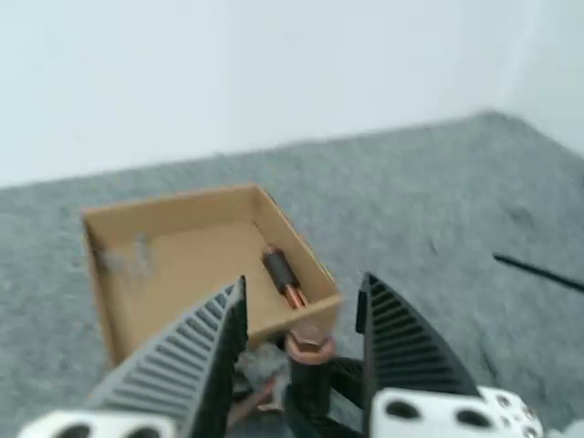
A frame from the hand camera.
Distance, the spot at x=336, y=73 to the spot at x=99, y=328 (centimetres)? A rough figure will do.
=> 39
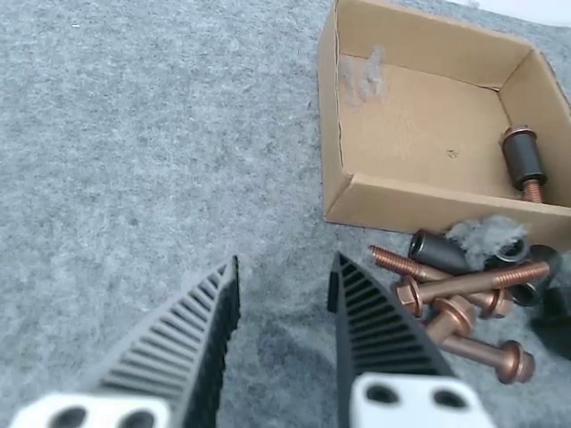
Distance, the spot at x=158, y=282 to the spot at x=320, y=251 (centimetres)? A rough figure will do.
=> 8
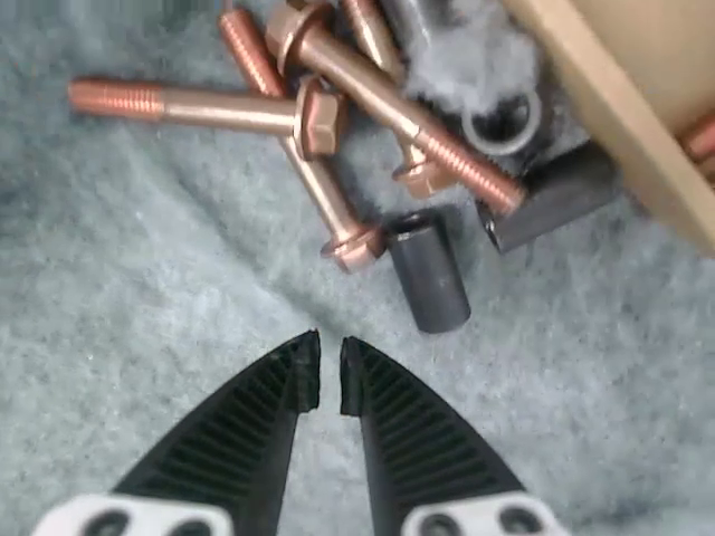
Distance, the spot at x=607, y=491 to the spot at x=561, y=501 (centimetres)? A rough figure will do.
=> 2
